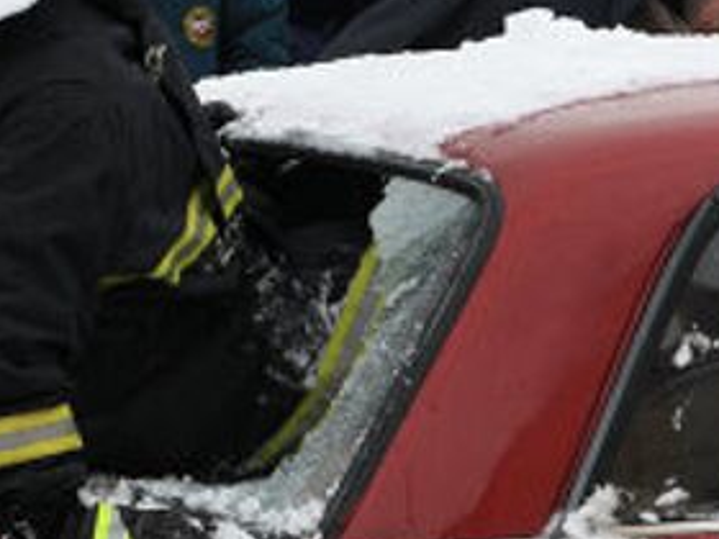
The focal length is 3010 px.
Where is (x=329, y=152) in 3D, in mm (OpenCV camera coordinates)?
(-39, -155, 3979)

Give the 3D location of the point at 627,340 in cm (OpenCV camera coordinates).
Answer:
(31, 8, 349)

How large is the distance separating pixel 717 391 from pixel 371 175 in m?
0.62

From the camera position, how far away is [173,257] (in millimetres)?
3731

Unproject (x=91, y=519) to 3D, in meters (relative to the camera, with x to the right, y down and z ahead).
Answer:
(-0.31, 0.29, 3.46)

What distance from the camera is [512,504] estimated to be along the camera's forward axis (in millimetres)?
3424

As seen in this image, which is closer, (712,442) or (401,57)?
(712,442)

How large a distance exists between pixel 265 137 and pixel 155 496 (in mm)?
604

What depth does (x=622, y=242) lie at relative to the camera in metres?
3.52

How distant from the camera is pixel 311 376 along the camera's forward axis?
12.5ft

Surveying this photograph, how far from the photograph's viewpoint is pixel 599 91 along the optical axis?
3778mm

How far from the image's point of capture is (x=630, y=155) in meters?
3.58

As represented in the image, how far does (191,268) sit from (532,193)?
49 cm

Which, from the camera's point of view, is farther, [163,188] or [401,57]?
[401,57]

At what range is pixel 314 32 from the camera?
8250 millimetres

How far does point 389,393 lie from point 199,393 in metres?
0.45

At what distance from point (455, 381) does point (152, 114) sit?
55 centimetres

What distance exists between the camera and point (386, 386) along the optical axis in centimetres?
351

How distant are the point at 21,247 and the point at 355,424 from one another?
0.44 metres

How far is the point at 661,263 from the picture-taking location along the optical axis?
3525mm
